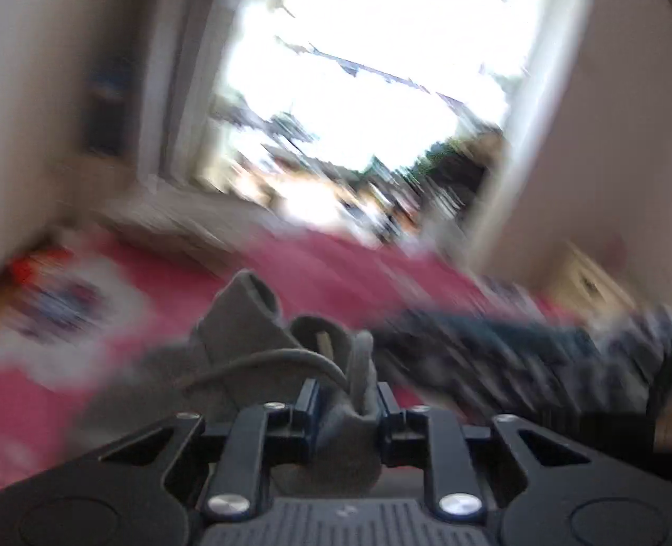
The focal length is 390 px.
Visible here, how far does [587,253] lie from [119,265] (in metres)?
2.003

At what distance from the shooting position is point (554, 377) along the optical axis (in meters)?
0.610

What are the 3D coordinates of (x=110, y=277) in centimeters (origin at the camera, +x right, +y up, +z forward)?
(-31.1, -0.2, 48.2)

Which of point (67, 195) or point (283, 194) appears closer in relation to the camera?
point (67, 195)

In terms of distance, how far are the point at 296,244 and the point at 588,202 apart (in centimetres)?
168.0

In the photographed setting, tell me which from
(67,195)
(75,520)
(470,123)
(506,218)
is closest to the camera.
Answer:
(75,520)

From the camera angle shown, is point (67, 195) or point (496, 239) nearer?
point (67, 195)

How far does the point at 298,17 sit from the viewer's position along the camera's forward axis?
2.427 meters

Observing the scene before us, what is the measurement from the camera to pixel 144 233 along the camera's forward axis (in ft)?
1.821

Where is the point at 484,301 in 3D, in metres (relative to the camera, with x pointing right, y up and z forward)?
(0.322, -0.058, 0.813)

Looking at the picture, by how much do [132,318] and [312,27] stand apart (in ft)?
9.078

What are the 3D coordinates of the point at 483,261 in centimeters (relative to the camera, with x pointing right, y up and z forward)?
(73.5, 6.3, 187.7)

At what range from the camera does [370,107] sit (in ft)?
9.145

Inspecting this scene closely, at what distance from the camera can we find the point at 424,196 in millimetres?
2269

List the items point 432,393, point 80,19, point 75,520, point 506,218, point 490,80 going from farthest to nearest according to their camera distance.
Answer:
1. point 490,80
2. point 506,218
3. point 80,19
4. point 432,393
5. point 75,520

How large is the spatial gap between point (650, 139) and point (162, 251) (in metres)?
2.335

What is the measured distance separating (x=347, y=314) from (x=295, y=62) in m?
2.598

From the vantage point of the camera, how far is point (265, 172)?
281.6 cm

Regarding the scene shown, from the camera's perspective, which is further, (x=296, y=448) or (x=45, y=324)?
(x=45, y=324)

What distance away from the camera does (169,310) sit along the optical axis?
0.466m

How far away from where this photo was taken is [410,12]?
2450 mm

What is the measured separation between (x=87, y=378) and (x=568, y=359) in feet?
2.456

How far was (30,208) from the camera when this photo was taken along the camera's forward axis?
3.592 feet
